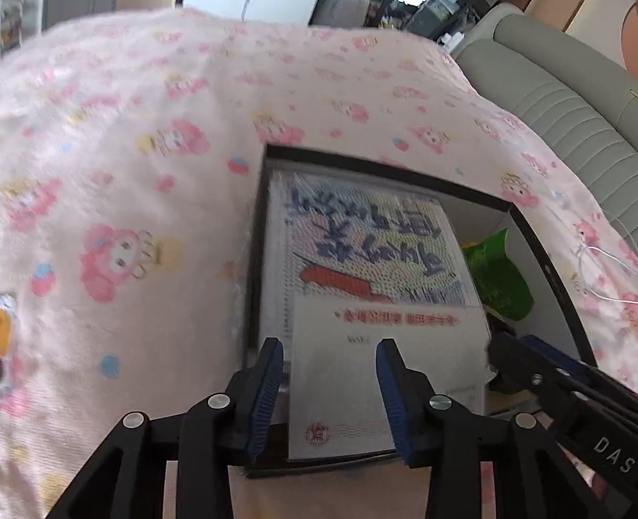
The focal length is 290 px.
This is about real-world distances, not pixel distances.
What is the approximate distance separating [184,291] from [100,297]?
2.98 inches

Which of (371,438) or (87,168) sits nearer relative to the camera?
(371,438)

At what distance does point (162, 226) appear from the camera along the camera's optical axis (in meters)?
0.254

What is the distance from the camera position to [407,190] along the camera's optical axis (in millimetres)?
273

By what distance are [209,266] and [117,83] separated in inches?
17.66

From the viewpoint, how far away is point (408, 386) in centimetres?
8.4

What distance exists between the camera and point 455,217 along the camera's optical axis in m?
0.309

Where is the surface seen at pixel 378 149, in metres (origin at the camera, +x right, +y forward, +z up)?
(0.097, 0.456, 0.184)

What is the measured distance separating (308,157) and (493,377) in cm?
23.4

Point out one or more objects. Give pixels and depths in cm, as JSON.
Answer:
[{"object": "box", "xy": [532, 240], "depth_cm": 27.0}, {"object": "booklet", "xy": [367, 271], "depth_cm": 19.7}, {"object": "pink blanket", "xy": [113, 150], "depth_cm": 28.4}]

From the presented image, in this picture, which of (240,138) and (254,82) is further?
(254,82)

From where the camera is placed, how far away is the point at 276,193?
22.4cm

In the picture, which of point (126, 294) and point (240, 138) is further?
point (240, 138)

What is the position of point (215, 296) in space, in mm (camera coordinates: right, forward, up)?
(-88, 238, -31)

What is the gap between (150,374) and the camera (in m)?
0.175

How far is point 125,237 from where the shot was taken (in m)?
0.232

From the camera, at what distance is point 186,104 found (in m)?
0.378

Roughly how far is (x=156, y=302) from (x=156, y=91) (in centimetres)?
38.8
